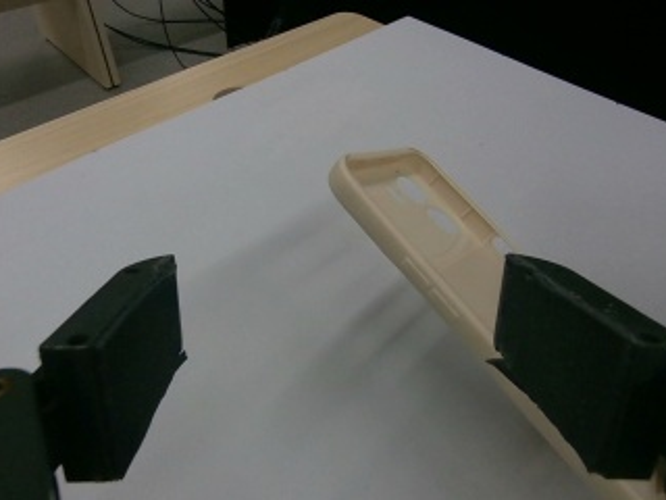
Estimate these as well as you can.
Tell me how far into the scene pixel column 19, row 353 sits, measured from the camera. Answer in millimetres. around 229 mm
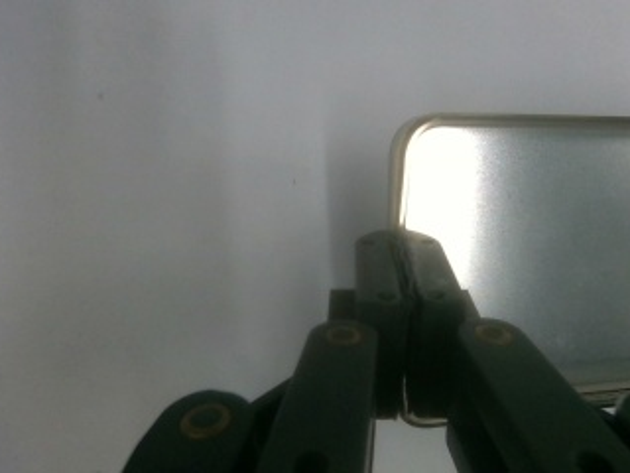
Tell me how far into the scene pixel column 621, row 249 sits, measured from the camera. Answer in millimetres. around 101 mm
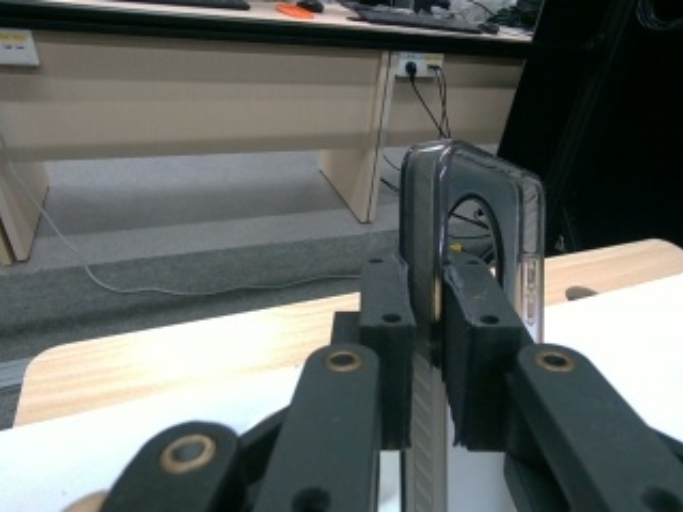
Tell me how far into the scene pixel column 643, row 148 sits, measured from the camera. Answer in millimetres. around 1205 mm
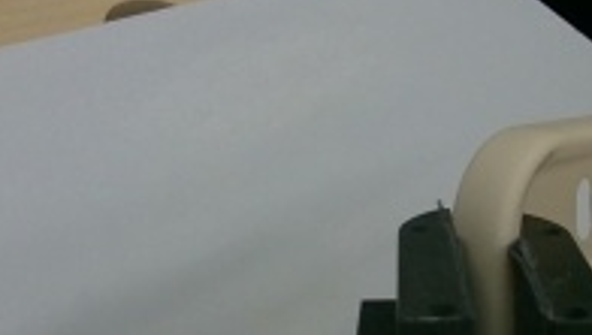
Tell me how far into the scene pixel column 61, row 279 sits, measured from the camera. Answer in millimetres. around 267 mm
